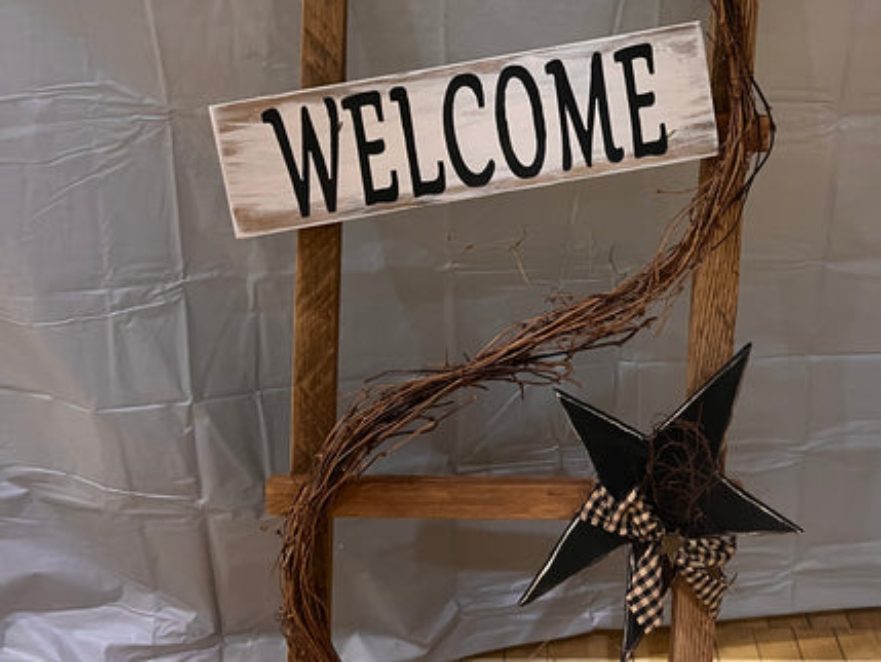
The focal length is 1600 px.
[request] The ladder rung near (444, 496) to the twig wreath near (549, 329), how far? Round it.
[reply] 19 cm
